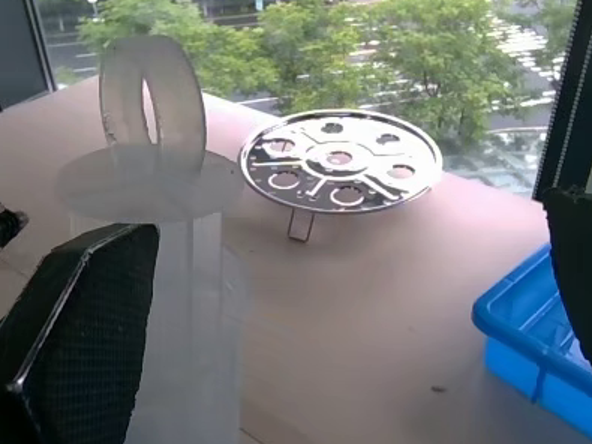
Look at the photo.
Input: what depth is the spot at pixel <397, 359> at
Use mm.
Output: 437mm
Input: Which is nearest the camera out of the spot at pixel <450, 251> and the spot at pixel <78, 270>?
Output: The spot at pixel <78, 270>
Input: Depth of the spot at pixel <483, 228> from the viewer (mm)?
Output: 562mm
Input: Tell me how far it is between the spot at pixel <397, 359> and the spot at pixel <450, 251>. Use mm.
Output: 140mm
Input: quick q: the spot at pixel <358, 249> under 400mm from the cam? Answer yes or no.
Output: No
Input: How far away does the spot at pixel <459, 419> sit from the point where this was shot (mm)?
Output: 389mm
Input: What's the distance to the spot at pixel <432, 201> from the camera position (mm)?
Output: 596mm
